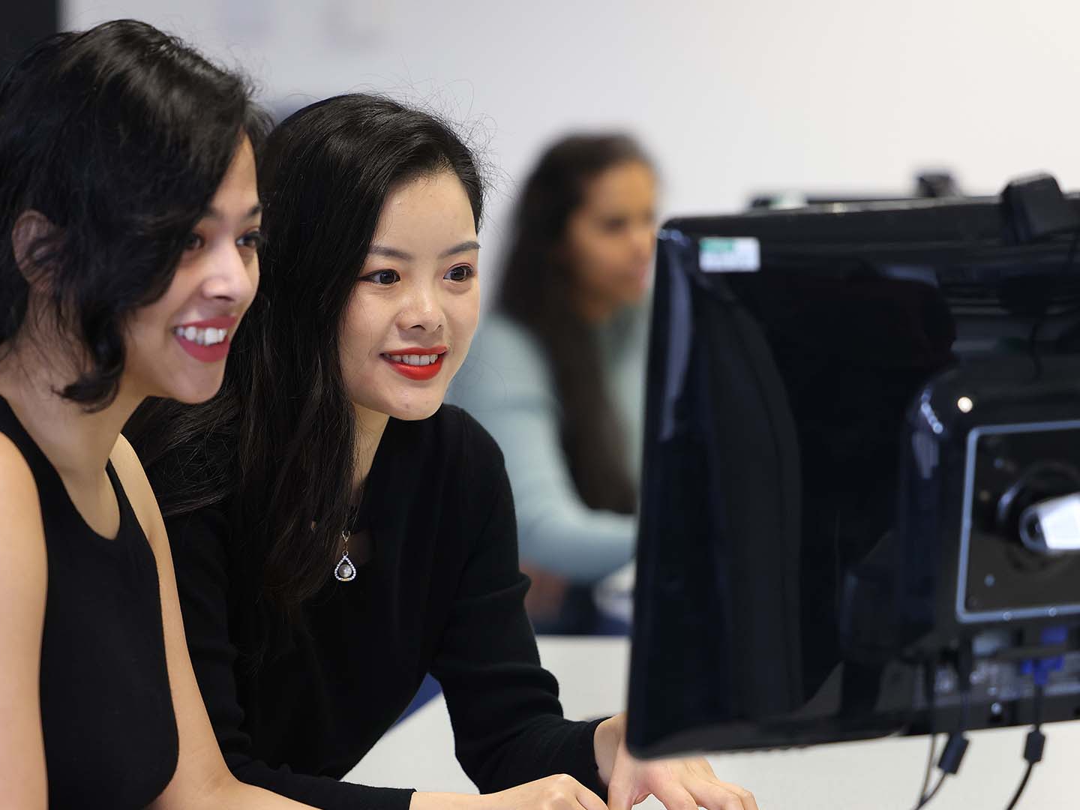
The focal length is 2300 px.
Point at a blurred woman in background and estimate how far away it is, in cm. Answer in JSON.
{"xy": [571, 367], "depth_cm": 340.2}
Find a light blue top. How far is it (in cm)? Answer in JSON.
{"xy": [536, 439], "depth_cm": 330.2}
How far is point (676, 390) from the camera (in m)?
1.636
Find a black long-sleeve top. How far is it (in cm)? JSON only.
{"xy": [380, 630], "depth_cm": 210.9}
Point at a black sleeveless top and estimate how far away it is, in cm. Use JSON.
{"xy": [75, 666], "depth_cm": 178.0}
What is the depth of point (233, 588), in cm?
203.4
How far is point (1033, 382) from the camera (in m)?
1.656
